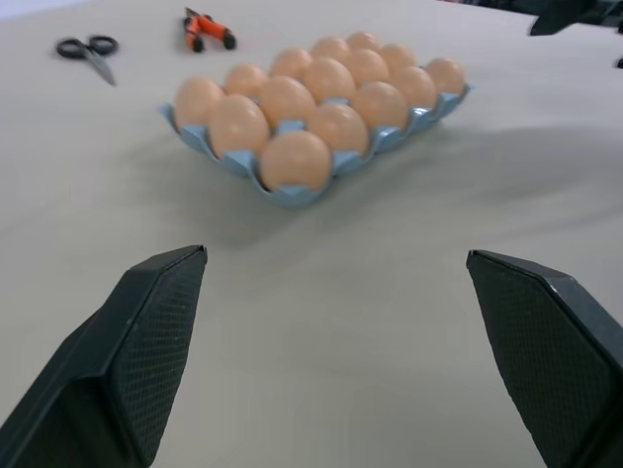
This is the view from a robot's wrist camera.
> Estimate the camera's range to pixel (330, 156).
Around 9.7 inches
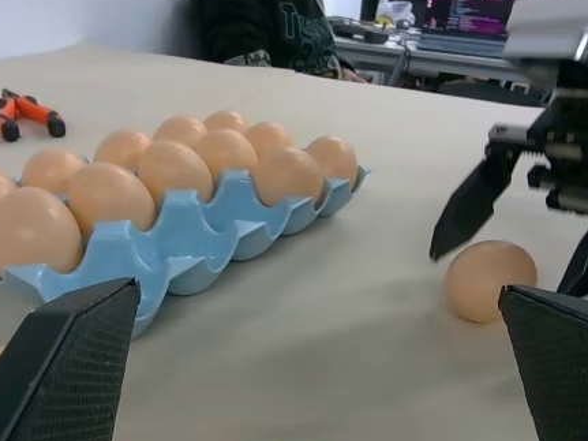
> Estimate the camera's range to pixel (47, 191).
Around 9.7 inches
